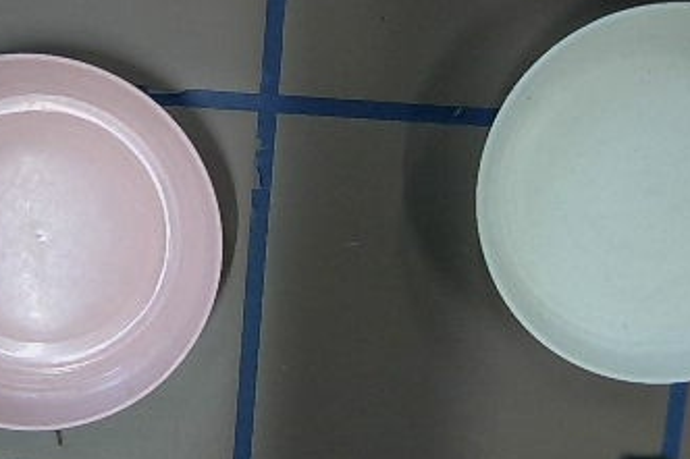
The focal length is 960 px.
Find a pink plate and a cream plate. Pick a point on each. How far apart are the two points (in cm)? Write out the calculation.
Pink plate: pixel (30, 221), depth ≈ 52.6 cm
Cream plate: pixel (672, 185), depth ≈ 51.8 cm
Difference across the image ≈ 34.8 cm
Depth difference = 52.6 − 51.8 = 0.8 cm
Total distance = √(difference across the image² + depth difference²) = √(34.8² + 0.8²) = 34.8 cm
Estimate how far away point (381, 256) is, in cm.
53.0
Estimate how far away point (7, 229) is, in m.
0.526
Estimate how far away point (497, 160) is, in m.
0.503
